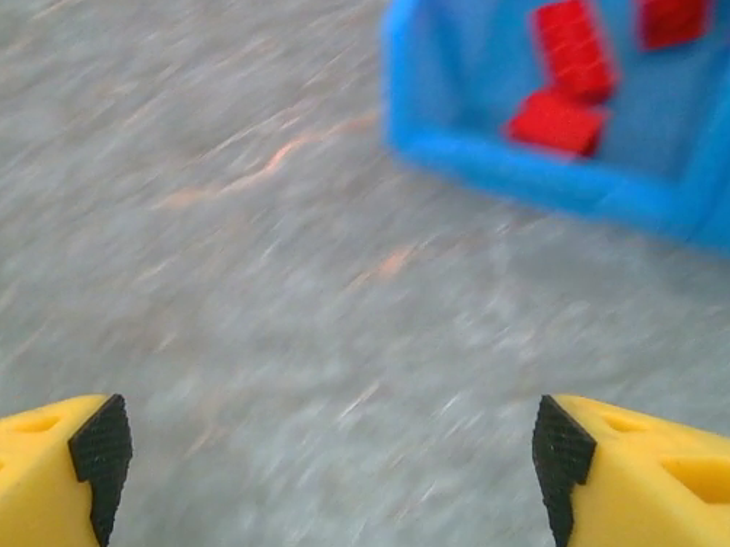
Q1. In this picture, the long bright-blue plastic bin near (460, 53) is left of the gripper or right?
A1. right

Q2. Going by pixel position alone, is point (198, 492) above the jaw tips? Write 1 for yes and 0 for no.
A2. 0

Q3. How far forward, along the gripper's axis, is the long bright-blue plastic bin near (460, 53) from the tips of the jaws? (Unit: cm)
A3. approximately 28 cm

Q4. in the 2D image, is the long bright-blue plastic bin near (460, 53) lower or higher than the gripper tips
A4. higher

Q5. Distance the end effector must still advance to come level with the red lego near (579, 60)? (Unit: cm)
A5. approximately 25 cm

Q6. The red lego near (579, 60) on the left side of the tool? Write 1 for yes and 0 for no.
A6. 0

